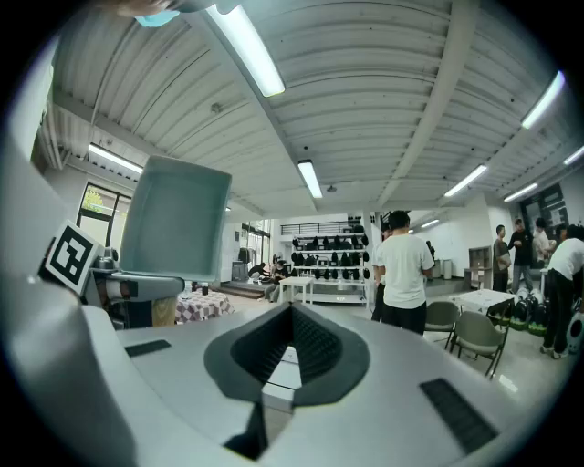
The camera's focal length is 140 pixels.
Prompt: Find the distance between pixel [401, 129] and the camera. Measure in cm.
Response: 137.6 cm.

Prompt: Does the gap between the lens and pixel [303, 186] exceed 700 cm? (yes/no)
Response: No.

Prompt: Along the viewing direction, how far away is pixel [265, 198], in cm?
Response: 393.4 cm or so.

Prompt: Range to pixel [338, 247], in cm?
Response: I'd say 355.3 cm.

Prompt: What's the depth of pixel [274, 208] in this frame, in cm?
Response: The camera is 473.1 cm from pixel [274, 208].

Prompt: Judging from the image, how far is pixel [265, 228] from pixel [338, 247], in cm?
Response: They're about 306.3 cm apart.

